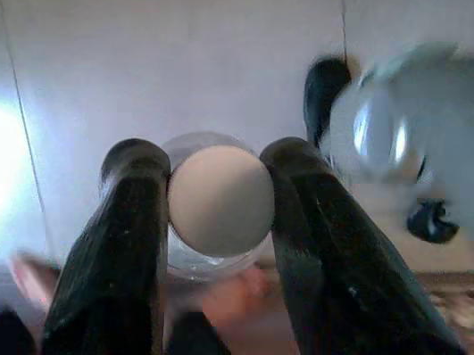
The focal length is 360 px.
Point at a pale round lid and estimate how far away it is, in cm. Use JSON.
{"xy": [220, 189], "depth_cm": 8.6}
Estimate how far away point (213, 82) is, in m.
0.635
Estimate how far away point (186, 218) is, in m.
0.085
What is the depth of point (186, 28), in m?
0.625
